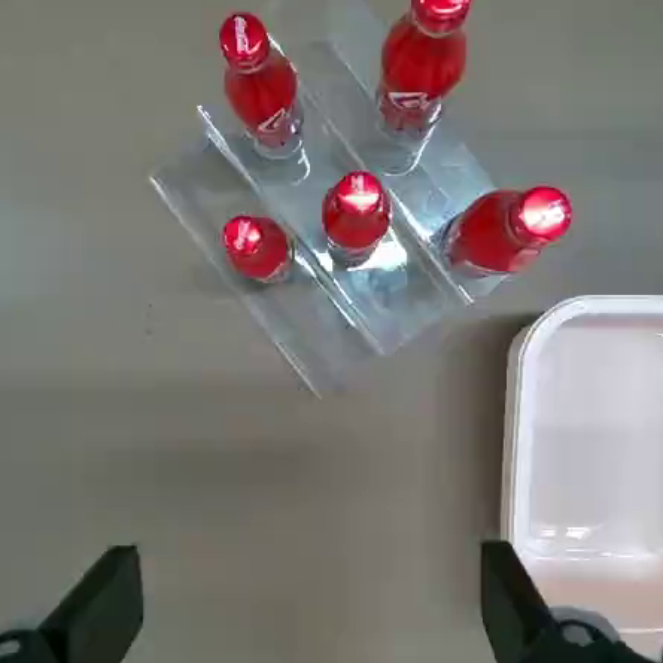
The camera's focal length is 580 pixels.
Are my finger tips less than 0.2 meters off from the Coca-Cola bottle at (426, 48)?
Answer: no
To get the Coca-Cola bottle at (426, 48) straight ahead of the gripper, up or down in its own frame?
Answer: up
